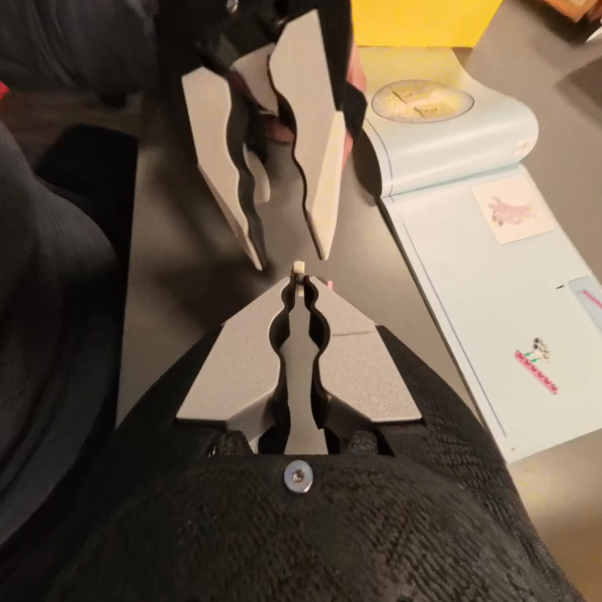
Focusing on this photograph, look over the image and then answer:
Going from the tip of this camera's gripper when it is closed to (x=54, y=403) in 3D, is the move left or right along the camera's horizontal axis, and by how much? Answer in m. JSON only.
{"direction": "left", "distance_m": 0.174}

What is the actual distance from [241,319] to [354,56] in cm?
16.1

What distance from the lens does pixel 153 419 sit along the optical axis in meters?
0.065

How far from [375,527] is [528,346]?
7.53 inches

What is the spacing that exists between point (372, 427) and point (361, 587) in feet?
0.095

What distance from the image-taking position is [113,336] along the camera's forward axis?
0.222 metres

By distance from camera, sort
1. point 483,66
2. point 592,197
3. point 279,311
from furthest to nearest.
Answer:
point 483,66
point 592,197
point 279,311

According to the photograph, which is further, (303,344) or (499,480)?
(303,344)

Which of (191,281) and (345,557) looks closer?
(345,557)

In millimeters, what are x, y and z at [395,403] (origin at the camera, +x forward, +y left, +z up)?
(68, -25, -28)

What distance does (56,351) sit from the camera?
0.581 feet

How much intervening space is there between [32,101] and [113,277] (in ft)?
5.515

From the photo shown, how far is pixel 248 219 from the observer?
0.423 ft

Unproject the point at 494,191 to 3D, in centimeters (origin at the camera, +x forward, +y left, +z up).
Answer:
(20.6, -15.8, 8.9)

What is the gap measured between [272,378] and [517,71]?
37.7cm

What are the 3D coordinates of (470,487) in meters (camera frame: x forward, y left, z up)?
(0.052, -0.035, -0.038)

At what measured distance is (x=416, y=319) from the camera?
17.8cm

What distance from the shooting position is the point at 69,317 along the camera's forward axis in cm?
18.8

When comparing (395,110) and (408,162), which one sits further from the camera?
(395,110)

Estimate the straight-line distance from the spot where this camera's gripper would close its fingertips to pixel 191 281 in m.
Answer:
0.086

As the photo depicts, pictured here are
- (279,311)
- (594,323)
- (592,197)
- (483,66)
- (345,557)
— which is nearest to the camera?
(345,557)

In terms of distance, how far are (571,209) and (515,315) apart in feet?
0.363

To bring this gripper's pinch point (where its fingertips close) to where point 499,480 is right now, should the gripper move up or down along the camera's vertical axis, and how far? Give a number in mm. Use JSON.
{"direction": "down", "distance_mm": 51}

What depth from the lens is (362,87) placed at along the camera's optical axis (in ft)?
0.515

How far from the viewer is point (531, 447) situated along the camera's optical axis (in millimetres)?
154

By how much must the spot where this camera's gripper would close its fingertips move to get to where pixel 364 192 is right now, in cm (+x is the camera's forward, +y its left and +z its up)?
(5.6, -5.3, 7.6)

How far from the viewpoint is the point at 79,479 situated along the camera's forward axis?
21.2cm
